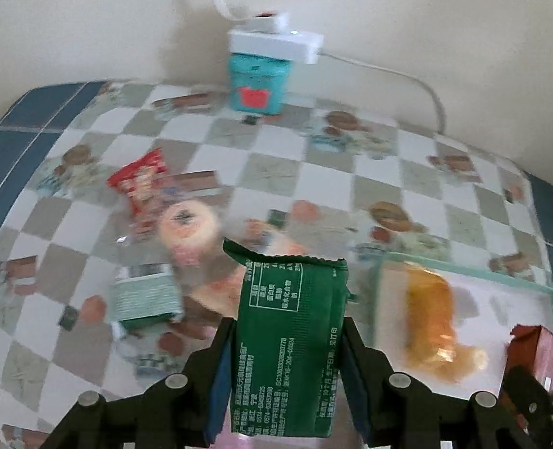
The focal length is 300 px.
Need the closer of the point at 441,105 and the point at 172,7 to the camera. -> The point at 172,7.
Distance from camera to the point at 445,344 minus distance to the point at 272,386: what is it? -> 0.118 m.
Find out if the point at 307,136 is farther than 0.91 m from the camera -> No.
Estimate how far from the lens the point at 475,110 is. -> 0.389 m.
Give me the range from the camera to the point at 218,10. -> 0.348 m.
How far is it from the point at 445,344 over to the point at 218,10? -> 0.497 m.
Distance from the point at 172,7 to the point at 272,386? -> 0.492 m.
